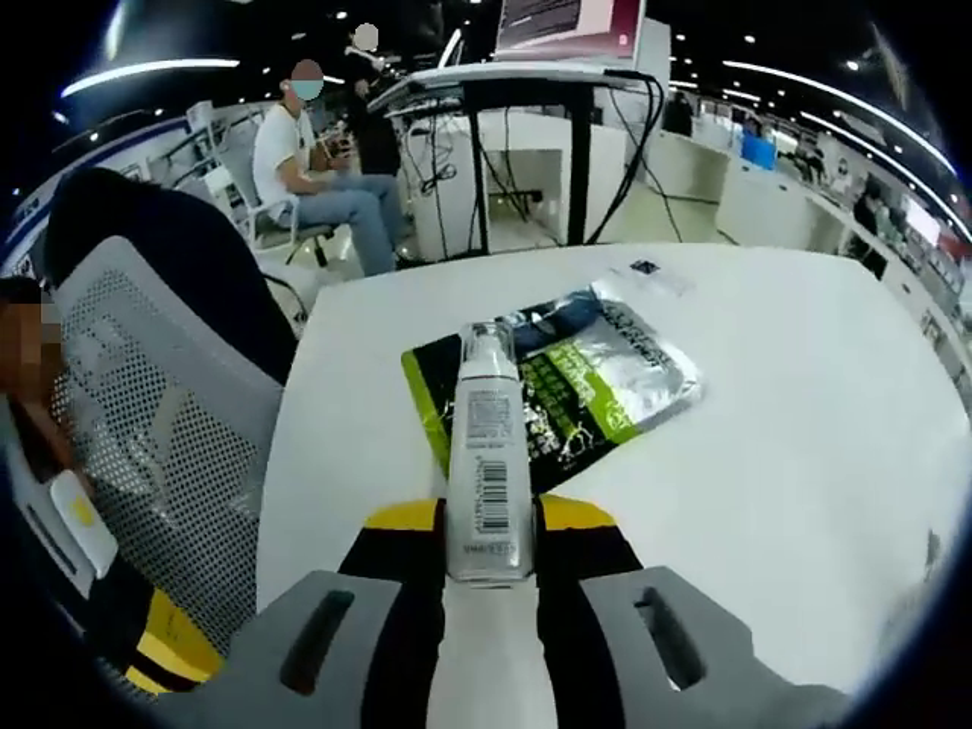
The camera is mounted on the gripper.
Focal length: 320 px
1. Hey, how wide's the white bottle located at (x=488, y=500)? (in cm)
approximately 2.8 cm
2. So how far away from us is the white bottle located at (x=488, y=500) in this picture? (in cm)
approximately 10.0 cm
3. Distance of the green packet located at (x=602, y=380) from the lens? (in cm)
approximately 16.8 cm
